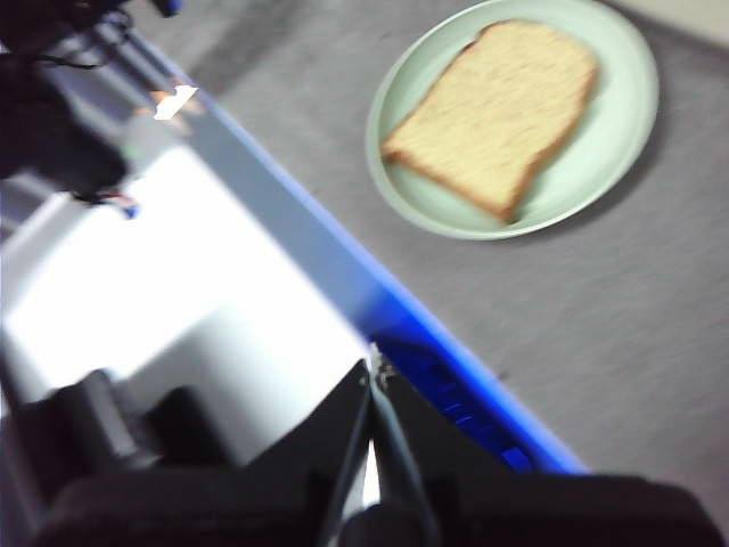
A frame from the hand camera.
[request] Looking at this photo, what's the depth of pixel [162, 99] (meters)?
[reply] ~0.534m
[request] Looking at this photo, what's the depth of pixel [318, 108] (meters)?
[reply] ~0.467m
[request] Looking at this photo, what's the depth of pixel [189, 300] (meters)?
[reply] ~0.443m
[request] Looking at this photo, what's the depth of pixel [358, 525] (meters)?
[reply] ~0.071m
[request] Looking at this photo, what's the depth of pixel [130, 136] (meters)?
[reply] ~0.536m
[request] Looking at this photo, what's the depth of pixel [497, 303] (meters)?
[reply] ~0.356m
